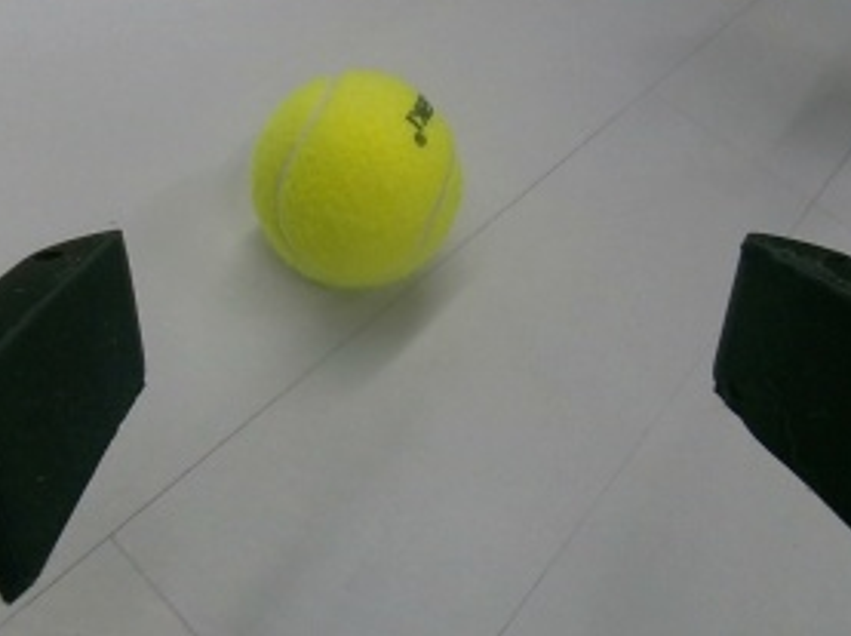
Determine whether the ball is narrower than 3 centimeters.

no

